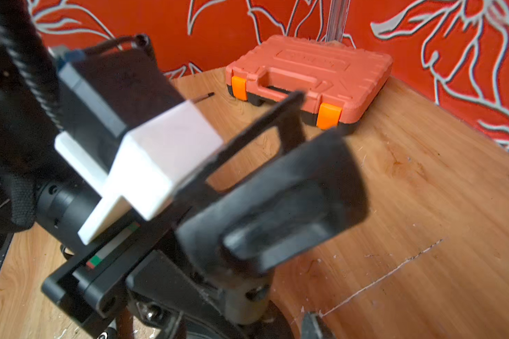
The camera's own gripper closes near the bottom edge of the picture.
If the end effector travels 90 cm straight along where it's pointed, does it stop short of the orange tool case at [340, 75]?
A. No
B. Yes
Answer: A
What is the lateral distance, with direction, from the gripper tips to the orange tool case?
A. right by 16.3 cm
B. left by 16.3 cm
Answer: A
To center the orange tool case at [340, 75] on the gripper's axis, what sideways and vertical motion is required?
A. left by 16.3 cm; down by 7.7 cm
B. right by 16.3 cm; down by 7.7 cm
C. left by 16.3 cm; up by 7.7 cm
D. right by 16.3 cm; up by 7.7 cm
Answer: D
